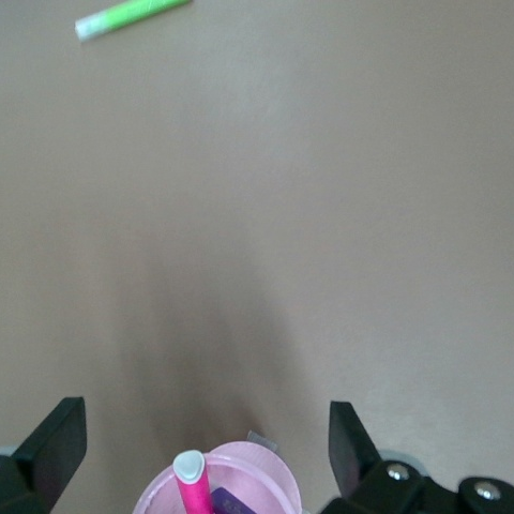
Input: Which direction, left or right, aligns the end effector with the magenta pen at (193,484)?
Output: Left.
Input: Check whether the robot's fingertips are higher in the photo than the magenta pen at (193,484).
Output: Yes.
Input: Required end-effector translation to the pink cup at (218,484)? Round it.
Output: 0.00 m to the right, 0.07 m down, 0.05 m forward.
